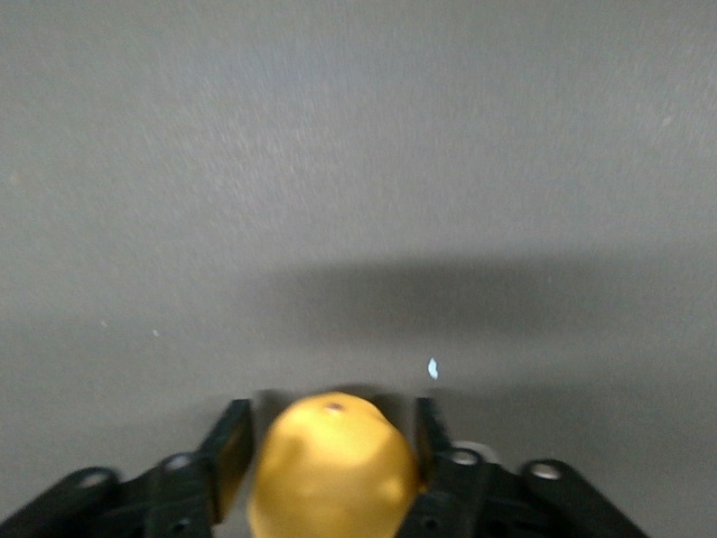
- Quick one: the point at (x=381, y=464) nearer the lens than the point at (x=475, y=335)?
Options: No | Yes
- Yes
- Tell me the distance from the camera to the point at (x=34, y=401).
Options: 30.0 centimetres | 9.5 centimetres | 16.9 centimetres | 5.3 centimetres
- 16.9 centimetres
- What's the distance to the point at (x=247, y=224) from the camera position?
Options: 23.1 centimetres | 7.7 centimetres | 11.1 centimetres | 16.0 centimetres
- 16.0 centimetres
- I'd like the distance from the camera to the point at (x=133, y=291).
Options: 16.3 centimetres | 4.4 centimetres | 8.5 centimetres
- 16.3 centimetres
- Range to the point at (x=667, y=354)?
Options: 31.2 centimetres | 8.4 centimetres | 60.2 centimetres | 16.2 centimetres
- 16.2 centimetres
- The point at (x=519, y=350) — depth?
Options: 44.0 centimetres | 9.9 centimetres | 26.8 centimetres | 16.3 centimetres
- 16.3 centimetres
